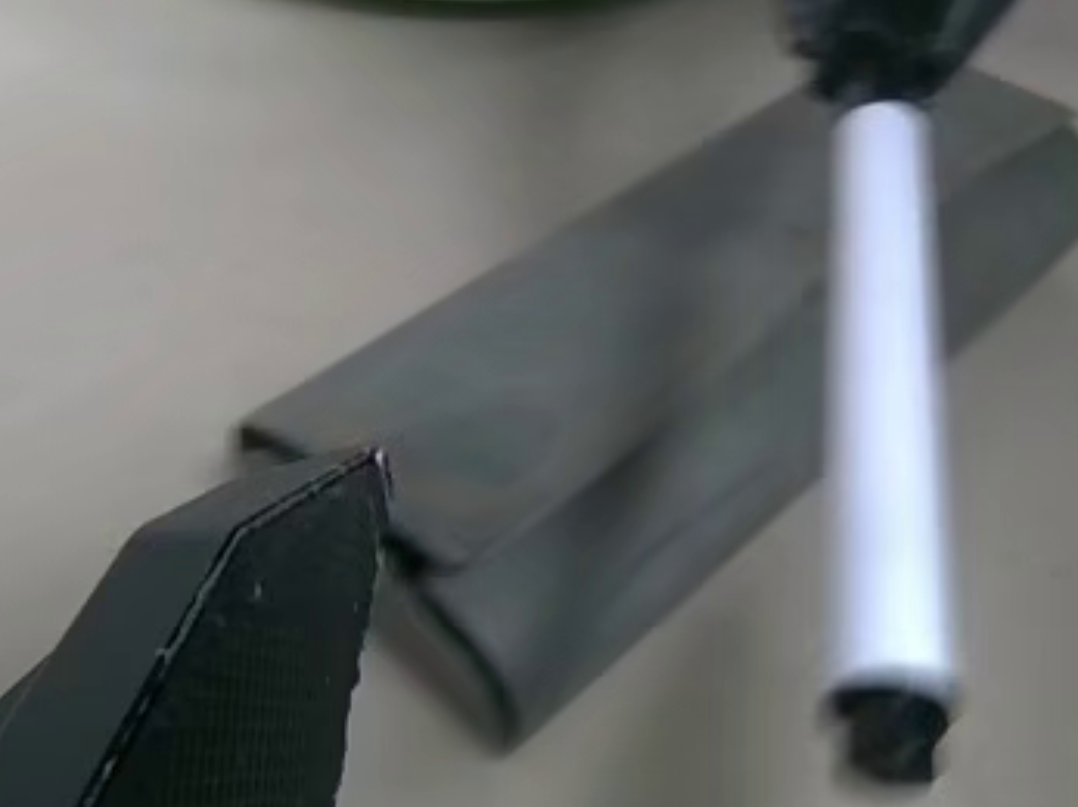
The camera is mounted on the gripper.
I'd like to know the width of the marker. Tell me briefly.
Answer:
Something like 1.2 cm.
